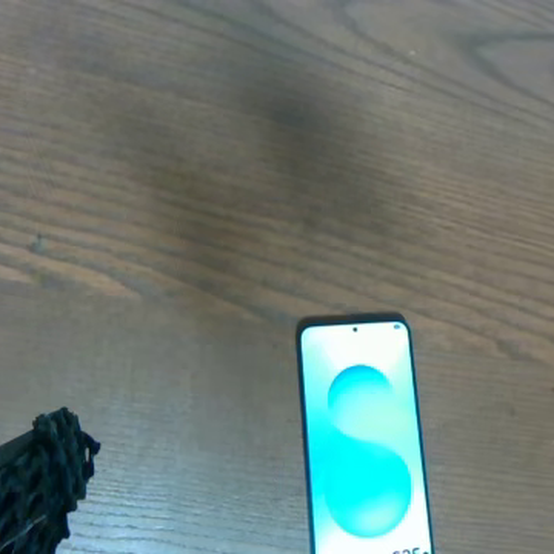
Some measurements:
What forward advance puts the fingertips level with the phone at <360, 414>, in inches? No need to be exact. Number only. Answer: 7
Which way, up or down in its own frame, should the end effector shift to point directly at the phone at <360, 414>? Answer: down
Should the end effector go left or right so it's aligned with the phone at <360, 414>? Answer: right
